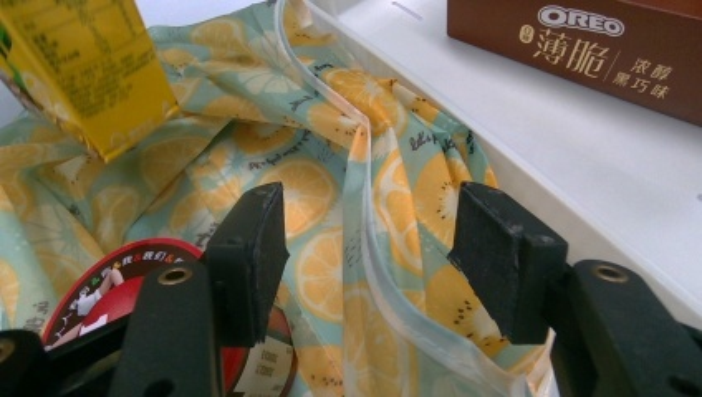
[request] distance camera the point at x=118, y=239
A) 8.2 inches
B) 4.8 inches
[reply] A) 8.2 inches
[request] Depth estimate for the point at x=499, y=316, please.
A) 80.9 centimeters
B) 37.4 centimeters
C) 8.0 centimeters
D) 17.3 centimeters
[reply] C) 8.0 centimeters
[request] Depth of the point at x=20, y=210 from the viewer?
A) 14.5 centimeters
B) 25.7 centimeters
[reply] A) 14.5 centimeters
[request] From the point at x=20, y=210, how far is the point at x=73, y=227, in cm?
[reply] 2.8 centimeters.
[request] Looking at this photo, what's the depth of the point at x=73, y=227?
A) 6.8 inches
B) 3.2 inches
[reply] A) 6.8 inches
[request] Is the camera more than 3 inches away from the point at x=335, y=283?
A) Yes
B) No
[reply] A) Yes
